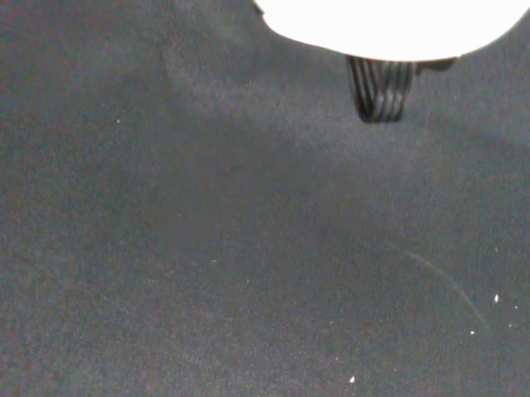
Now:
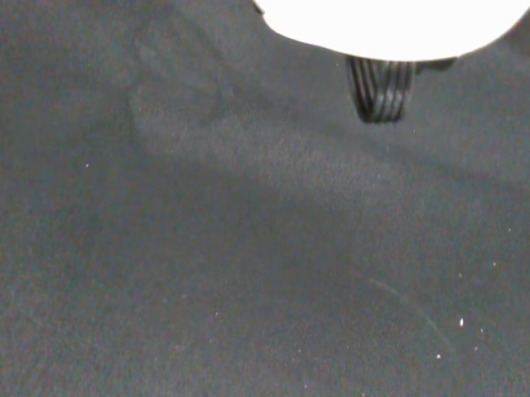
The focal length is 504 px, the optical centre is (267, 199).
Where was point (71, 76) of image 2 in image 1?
[102, 24]
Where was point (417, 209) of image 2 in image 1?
[456, 180]
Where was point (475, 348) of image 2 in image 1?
[509, 326]
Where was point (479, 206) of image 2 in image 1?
[518, 179]
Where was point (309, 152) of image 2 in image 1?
[347, 116]
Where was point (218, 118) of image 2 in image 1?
[253, 76]
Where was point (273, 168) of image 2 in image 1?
[309, 131]
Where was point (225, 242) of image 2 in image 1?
[258, 207]
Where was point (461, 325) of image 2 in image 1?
[496, 301]
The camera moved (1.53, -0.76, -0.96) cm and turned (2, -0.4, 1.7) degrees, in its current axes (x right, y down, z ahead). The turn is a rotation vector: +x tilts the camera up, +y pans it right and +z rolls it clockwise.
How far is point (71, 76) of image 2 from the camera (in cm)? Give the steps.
Match in image 1: (102, 24)
Lens distortion: small
With the camera's turn undone = (102, 24) rotated by (-2, 0.4, -1.7) degrees = (103, 49)
Shift in x = 103 - 71 = 32 px
Pixels from centre = 103 - 267 = -164 px
Depth = (focal length * move right - pixels from centre * move ahead) / shift = (504 * 1.53 - (-164) * (-0.96)) / 32 = (771.12 - 157.44) / 32 = 613.68 / 32 = 19.2 cm
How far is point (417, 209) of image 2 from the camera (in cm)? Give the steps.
Match in image 1: (456, 180)
Lens distortion: small
With the camera's turn undone = (456, 180) rotated by (-2, 0.4, -1.7) degrees = (459, 192)
Shift in x = 459 - 417 = 42 px
Pixels from centre = 459 - 267 = 192 px
Depth = (focal length * move right - pixels from centre * move ahead) / shift = (504 * 1.53 - 192 * (-0.96)) / 42 = (771.12 - (-184.32)) / 42 = 955.44 / 42 = 22.7 cm
